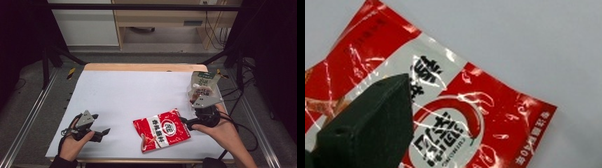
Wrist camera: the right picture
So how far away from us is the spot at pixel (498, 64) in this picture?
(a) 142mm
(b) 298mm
b

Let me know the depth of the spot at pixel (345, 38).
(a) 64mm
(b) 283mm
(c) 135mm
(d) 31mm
b

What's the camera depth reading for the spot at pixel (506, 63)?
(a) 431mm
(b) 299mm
b

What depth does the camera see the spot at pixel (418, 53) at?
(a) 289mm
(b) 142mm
a

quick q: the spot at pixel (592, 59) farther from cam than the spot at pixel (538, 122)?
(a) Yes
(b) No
a

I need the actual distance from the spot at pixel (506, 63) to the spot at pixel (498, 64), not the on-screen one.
9mm

